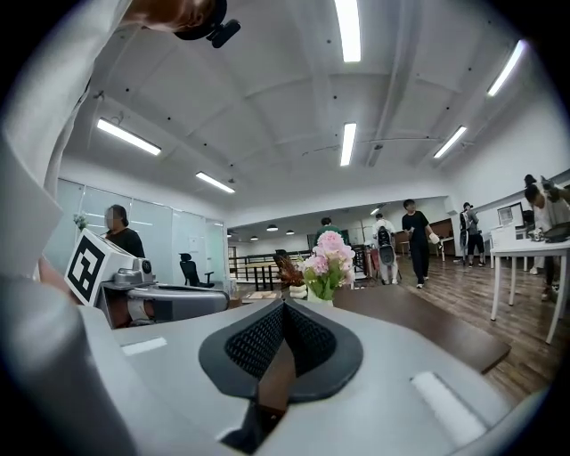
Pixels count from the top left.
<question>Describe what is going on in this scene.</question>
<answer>A fisheye view looks past dark gripper jaws into a large, bright room where several people are standing or working. A bunch of flowers stands just beyond the gripper, and a cube with a black-and-white marker is on the left. White tables are on the right, and long lights hang from the ceiling.</answer>
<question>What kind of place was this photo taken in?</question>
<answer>It was taken indoors in a large, open workspace with a wood-look floor.</answer>
<question>From where this photo was taken, how far away is pixel column 190, row 165? Measure in meters.</question>
<answer>3.04</answer>
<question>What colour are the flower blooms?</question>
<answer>Pink</answer>
<question>Estimate depth: the flowers at column 327, row 255. Measure in meters.</question>
<answer>0.27</answer>
<question>Depth to pixel column 373, row 197, please. Measure in meters.</question>
<answer>3.43</answer>
<question>Measure the straight-line distance from the flowers at column 327, row 255 to pixel column 190, row 165. Measure in meters.</question>
<answer>4.29</answer>
